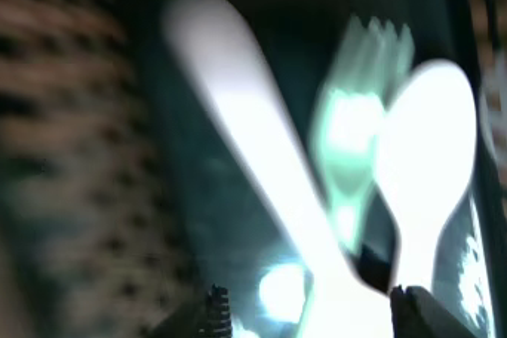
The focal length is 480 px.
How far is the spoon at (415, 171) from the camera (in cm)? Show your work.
True span: about 3.2 cm
Endpoints: (375, 165), (469, 181)
Apparent span = sqrt((469 - 375)^2 + (181 - 165)^2) = 95 px
Depth = focal length * true span / apparent span = 480 * 3.2 / 95 = 16.2 cm
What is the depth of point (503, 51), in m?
0.134
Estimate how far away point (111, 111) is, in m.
0.166
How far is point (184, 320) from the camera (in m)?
0.076
